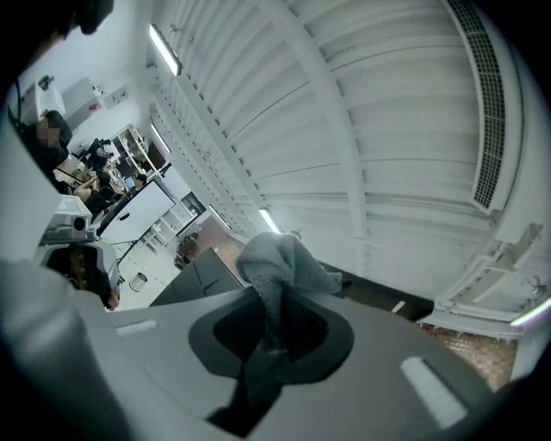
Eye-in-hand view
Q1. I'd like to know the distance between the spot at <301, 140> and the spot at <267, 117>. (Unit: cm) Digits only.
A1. 46.0

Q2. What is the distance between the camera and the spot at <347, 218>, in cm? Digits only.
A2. 146.3

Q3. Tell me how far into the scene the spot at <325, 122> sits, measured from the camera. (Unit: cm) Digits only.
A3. 89.3

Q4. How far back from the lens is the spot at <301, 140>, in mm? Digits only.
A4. 1158

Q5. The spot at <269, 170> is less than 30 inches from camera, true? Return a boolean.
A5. false

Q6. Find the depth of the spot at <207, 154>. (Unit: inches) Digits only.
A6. 101.1

